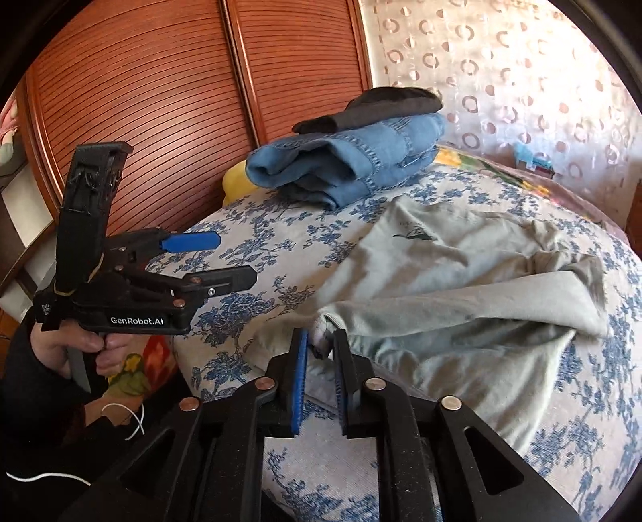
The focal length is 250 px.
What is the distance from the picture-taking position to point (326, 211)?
0.982 feet

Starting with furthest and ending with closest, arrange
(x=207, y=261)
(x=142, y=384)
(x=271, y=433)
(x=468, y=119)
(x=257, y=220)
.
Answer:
(x=468, y=119), (x=142, y=384), (x=257, y=220), (x=207, y=261), (x=271, y=433)

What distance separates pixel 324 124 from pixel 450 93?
1.953 metres

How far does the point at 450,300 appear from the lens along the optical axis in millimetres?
127

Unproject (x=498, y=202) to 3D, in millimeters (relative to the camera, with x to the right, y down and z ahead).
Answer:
(246, -97, 265)

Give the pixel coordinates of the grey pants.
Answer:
(454,289)

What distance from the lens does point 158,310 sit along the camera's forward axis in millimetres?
110

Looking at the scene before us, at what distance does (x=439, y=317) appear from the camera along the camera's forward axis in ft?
0.408

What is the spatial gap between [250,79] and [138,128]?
1.324 ft

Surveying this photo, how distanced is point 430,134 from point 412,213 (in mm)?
157

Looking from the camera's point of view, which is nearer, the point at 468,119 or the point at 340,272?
the point at 340,272

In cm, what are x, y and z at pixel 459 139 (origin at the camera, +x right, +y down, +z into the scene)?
(114.8, -109.0, 156.7)

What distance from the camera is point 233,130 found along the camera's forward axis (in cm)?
72.6

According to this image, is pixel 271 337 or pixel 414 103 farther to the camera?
pixel 414 103

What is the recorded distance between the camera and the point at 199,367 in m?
0.167

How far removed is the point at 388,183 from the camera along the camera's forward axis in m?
0.297

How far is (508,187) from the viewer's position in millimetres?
292

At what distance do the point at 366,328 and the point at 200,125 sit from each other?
0.824 meters
